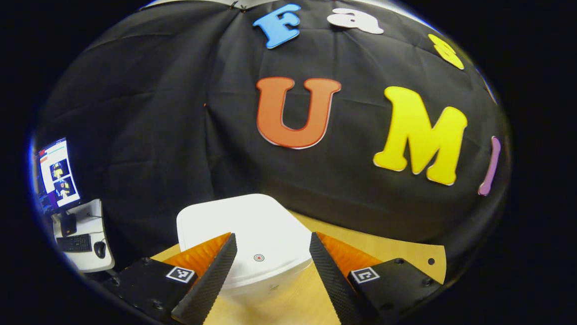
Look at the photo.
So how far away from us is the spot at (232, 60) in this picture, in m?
0.547 metres
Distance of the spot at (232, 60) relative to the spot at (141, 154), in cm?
61.4 centimetres
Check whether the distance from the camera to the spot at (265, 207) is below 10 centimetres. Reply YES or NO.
NO
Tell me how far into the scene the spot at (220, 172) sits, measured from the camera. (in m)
0.696 metres
